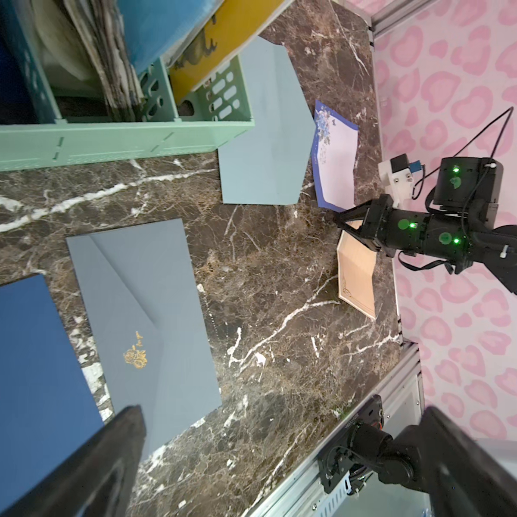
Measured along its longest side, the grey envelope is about 220 mm.
